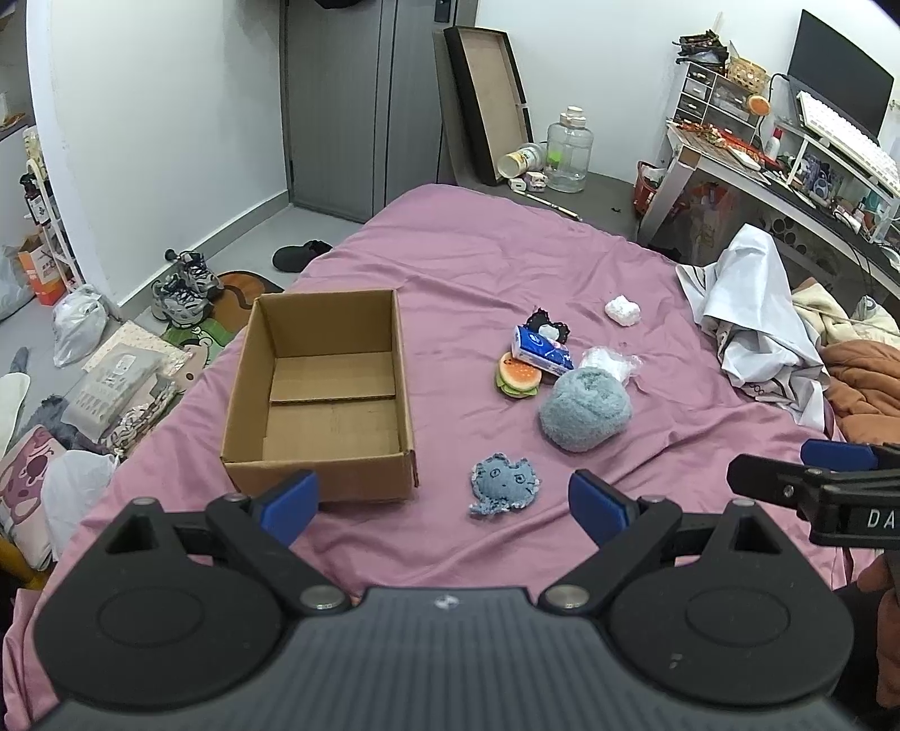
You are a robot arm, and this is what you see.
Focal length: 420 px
the burger toy grip opening (inches): 2.1
more remote of the desk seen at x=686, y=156 and the black-and-white plush: desk
depth of the fluffy blue-grey ball (inches): 15.0
